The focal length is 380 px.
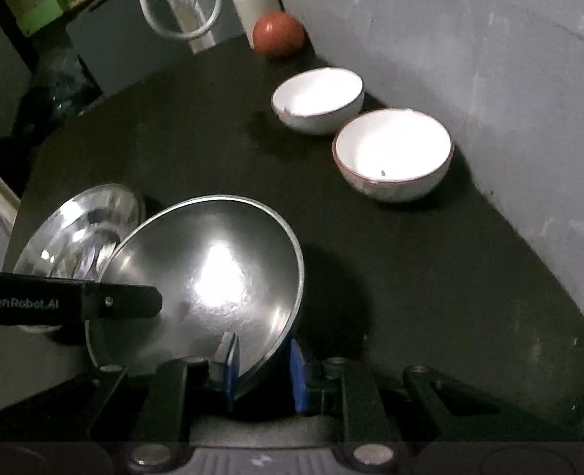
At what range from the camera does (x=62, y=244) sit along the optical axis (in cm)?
33.6

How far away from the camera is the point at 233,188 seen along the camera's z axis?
13.11 inches

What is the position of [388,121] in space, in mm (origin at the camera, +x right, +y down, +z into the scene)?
(76, -91, 283)

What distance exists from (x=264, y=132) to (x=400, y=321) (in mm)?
244

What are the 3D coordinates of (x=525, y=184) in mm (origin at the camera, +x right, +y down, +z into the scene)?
(149, -35, 208)

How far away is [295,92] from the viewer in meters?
0.360

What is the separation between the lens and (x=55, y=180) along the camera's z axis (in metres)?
0.463

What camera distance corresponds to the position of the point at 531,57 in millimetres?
152

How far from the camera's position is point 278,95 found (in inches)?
13.80

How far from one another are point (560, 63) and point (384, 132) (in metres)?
0.160

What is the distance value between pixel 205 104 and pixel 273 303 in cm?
34.8

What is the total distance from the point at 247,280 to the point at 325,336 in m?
0.060

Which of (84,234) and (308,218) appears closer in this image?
(308,218)

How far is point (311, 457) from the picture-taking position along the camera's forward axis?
0.173ft

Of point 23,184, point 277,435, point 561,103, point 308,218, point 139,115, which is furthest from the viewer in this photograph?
point 23,184

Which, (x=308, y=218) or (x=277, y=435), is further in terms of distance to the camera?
(x=308, y=218)

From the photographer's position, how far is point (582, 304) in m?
0.181

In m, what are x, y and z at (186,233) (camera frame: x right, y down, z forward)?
(-0.064, -0.003, 0.224)

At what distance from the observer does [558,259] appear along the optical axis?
0.647 ft

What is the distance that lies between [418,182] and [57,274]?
32.4 centimetres

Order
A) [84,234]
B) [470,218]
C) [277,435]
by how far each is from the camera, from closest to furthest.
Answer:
[277,435]
[470,218]
[84,234]

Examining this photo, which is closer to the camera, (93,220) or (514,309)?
(514,309)

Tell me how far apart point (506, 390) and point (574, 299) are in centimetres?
7.7
